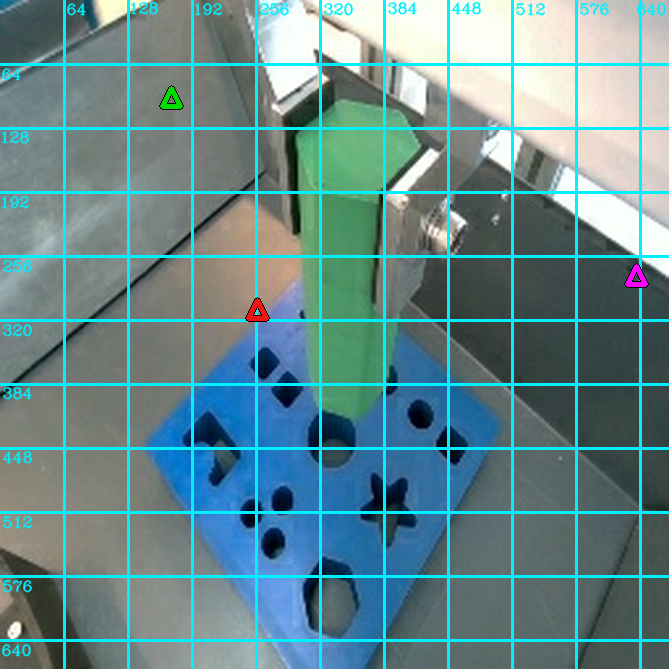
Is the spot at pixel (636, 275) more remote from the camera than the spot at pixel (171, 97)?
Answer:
nope
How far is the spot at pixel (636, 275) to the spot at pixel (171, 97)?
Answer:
0.510 metres
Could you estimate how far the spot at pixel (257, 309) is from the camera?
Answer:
0.488 metres
